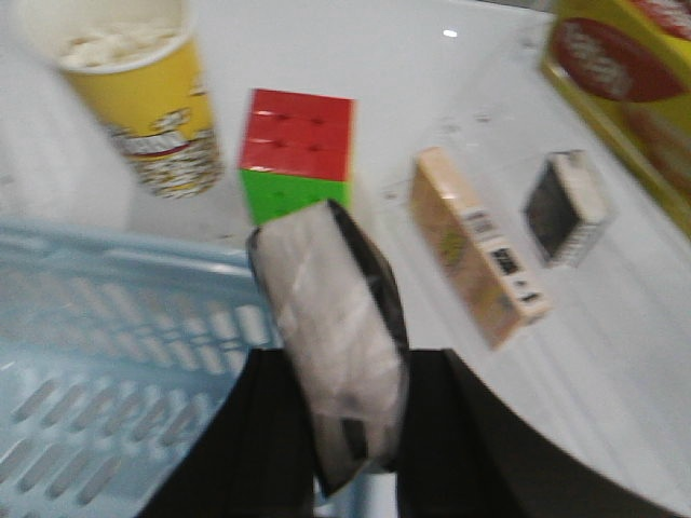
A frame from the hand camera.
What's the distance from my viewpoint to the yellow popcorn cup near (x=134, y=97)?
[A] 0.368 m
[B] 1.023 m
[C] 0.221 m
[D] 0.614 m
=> A
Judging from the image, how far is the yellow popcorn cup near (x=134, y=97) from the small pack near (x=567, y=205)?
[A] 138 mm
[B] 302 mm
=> B
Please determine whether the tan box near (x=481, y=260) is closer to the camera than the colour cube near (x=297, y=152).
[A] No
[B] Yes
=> A
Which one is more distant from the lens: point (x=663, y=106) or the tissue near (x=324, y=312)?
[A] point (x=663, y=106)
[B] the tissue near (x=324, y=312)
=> A
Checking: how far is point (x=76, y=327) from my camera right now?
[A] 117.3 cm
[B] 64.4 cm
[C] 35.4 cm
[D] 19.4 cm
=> C
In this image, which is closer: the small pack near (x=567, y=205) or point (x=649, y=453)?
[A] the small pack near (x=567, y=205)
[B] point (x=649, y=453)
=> A
